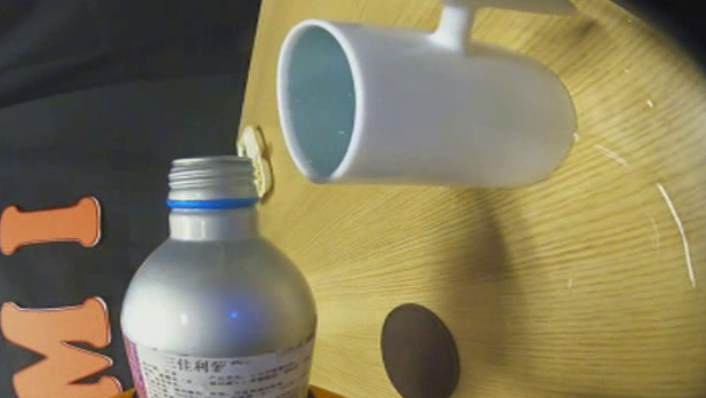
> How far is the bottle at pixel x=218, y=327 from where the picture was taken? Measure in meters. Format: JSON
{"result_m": 0.084}
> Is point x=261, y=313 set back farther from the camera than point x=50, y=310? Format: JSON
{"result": false}
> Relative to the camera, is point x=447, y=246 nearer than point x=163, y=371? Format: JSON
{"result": false}
